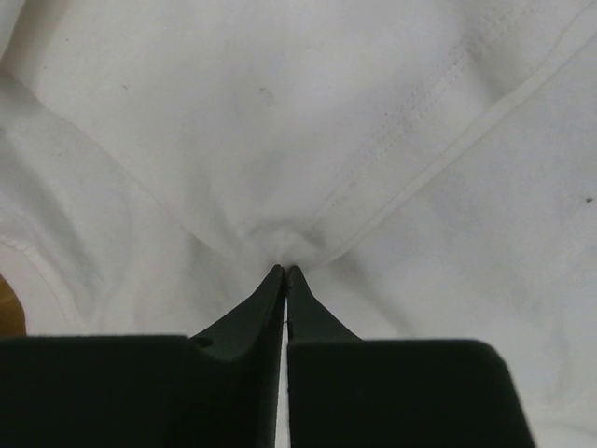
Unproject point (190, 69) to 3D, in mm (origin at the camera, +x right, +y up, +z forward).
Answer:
(-37, 53, 122)

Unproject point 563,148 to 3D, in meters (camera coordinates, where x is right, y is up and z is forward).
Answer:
(0.088, 0.027, 0.122)

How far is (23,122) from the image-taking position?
0.138 m

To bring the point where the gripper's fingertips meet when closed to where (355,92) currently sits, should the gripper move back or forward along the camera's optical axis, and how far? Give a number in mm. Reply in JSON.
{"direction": "back", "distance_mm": 29}

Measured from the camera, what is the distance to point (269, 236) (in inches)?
5.95

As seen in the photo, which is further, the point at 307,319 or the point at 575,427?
the point at 575,427

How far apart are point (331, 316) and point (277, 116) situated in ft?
0.235

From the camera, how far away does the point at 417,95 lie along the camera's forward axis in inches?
4.66

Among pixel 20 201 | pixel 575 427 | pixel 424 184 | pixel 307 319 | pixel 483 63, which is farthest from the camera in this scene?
pixel 575 427

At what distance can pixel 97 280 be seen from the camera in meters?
0.175

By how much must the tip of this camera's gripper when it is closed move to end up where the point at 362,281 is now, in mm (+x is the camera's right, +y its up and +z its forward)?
(33, -4, 8)

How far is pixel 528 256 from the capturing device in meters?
0.143

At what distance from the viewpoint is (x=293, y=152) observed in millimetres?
132

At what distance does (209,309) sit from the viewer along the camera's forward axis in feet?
0.576

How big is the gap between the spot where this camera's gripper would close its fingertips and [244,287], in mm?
27

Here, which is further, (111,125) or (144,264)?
(144,264)

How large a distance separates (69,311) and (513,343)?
21.8cm

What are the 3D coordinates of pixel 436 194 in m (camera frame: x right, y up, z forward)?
(0.050, 0.012, 0.134)

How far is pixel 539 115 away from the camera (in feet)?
0.385

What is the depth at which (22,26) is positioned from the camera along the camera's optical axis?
0.396 ft

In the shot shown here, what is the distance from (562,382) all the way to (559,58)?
0.148 meters

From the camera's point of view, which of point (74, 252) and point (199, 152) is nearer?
point (199, 152)

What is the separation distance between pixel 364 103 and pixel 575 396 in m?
0.175

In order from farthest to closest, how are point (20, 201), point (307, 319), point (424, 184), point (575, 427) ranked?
1. point (575, 427)
2. point (20, 201)
3. point (424, 184)
4. point (307, 319)

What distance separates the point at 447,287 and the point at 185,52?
134 mm

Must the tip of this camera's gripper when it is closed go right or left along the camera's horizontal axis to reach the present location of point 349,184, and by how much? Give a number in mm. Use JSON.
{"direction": "right", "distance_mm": 24}

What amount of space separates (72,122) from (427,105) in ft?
0.422
